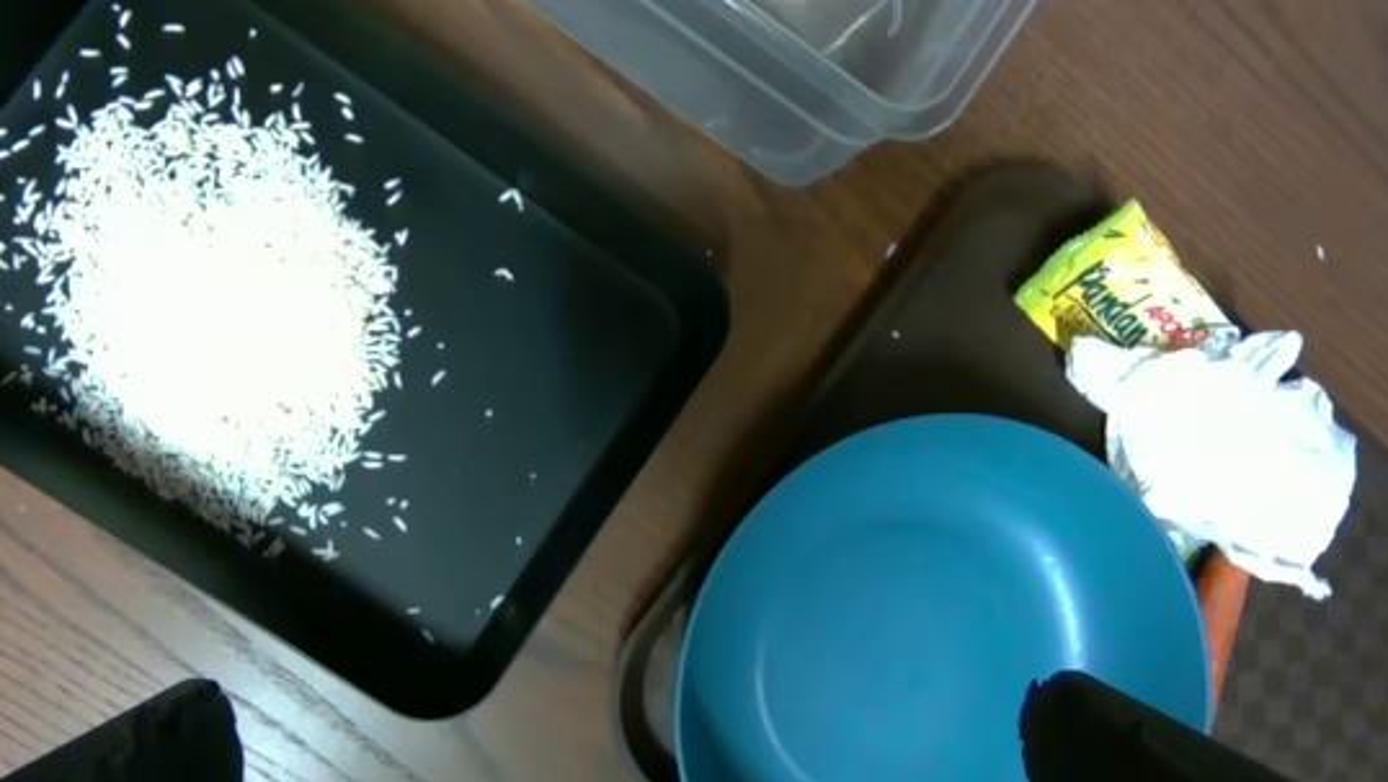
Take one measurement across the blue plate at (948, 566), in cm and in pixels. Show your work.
Real size ≈ 19.4 cm
Edge pixels: (684, 651), (1206, 651)
Size in the image = 1206 − 684 = 522 px
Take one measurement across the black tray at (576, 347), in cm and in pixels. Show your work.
Real size ≈ 20.7 cm
Edge pixels: (89, 514), (399, 36)
Size in the image = √((399 − 89)² + (514 − 36)²) = 570 px
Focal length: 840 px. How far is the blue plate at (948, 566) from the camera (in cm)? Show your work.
Depth = focal length × real size ÷ size in the image = 840 × 19.4 ÷ 522 = 31.2 cm
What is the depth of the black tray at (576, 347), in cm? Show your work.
Depth = focal length × real size ÷ size in the image = 840 × 20.7 ÷ 570 = 30.5 cm
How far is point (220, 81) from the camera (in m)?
0.31
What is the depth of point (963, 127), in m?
0.35
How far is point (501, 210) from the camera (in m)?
0.32
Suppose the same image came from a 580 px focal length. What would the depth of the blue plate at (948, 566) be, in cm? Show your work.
Depth = focal length × real size ÷ size in the image = 580 × 19.4 ÷ 522 = 21.6 cm
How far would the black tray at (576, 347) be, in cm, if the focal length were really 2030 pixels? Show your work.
Depth = focal length × real size ÷ size in the image = 2030 × 20.7 ÷ 570 = 73.7 cm
